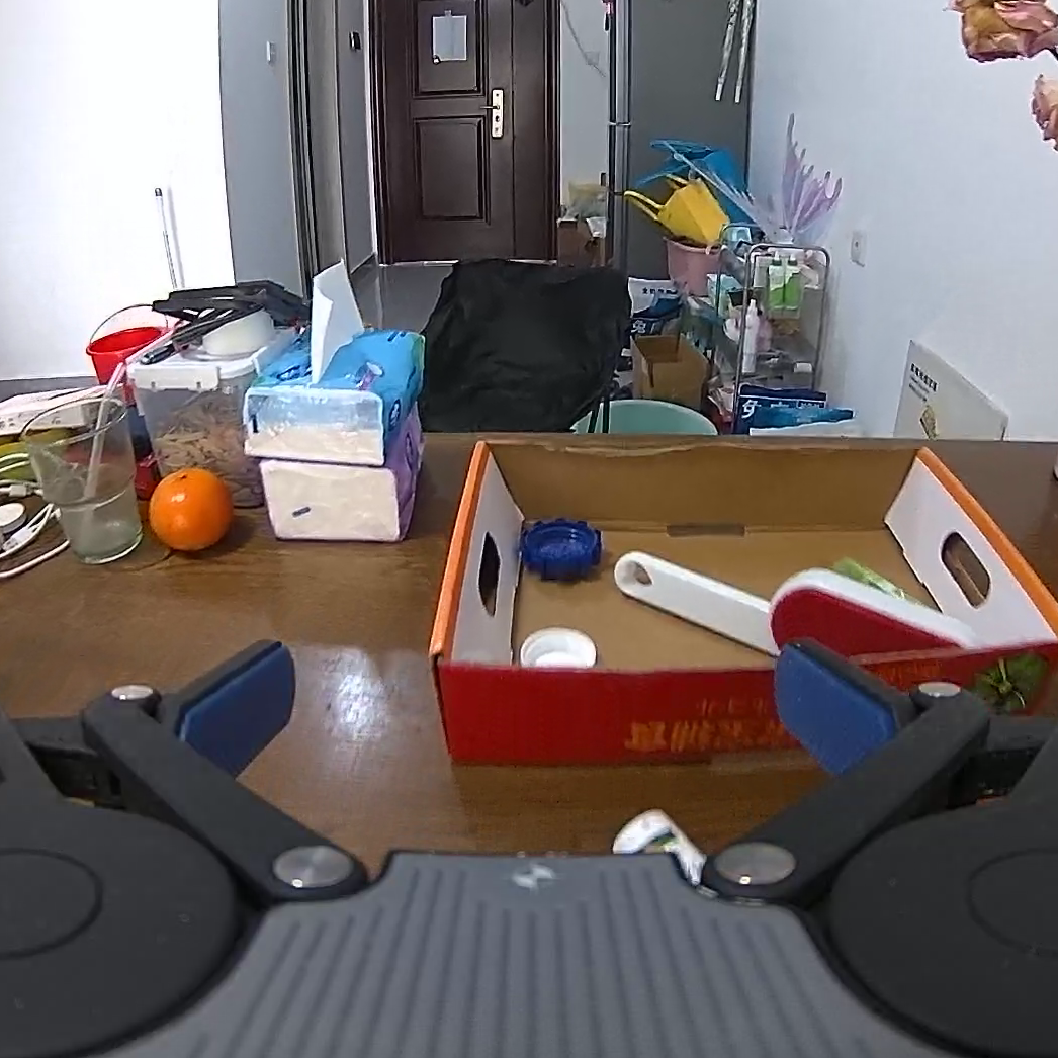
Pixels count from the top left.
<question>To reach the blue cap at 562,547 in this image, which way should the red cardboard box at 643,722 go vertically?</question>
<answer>up</answer>
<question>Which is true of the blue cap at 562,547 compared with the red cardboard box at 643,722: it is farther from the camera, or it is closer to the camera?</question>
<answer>farther</answer>
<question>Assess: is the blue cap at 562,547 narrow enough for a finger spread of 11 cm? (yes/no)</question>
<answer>yes</answer>
